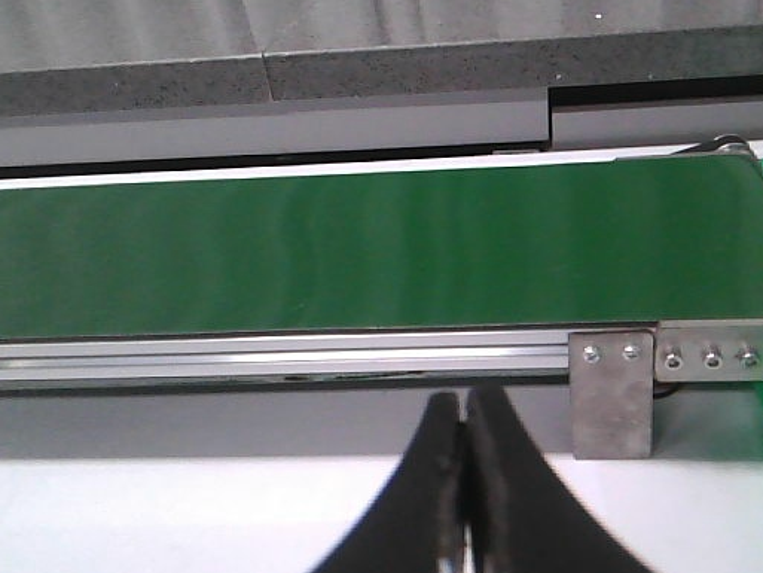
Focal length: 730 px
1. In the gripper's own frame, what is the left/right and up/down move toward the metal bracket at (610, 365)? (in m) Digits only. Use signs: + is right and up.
(0.058, -0.075)
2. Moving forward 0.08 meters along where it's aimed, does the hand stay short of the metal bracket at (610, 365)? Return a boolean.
True
